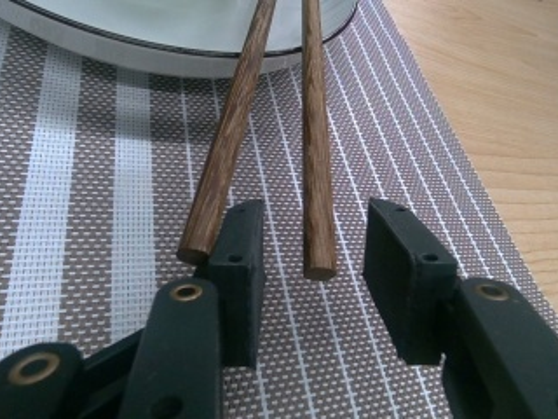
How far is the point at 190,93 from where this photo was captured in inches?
5.68

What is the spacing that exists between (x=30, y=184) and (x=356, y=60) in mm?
164

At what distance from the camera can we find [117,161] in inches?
4.63

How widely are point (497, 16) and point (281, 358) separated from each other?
1.170ft

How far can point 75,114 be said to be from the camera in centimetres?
12.1

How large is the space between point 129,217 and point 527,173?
20.4 centimetres

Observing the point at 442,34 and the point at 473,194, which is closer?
the point at 473,194

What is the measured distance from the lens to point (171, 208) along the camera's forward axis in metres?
0.116

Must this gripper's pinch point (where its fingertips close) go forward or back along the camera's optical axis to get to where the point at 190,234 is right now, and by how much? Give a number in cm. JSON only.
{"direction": "back", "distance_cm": 5.0}

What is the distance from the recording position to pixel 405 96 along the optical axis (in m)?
0.200

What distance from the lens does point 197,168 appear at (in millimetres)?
127

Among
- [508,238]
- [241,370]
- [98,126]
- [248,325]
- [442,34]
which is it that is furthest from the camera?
[442,34]

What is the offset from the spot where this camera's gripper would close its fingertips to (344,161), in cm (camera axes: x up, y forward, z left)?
(2.7, 4.2, -1.8)

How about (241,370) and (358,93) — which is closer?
(241,370)

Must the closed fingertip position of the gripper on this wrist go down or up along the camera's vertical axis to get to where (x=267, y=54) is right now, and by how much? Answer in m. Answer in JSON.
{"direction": "up", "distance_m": 0.051}

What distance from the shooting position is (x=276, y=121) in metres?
0.153

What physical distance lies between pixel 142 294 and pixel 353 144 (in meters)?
0.106

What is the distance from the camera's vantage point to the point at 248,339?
0.067 m

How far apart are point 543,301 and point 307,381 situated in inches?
4.49

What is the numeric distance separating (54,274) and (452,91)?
222 mm

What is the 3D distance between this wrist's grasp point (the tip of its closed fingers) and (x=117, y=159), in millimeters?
64

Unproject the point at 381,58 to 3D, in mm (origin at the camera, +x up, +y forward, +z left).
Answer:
(85, 212, -57)

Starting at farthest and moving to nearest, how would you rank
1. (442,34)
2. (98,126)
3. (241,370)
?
(442,34), (98,126), (241,370)

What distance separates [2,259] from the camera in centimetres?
9.2

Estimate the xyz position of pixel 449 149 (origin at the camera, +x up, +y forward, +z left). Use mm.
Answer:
(30, 189, -85)

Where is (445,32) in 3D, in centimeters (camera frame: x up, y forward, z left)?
(12.5, 26.6, -11.8)

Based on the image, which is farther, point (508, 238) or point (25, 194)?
point (508, 238)
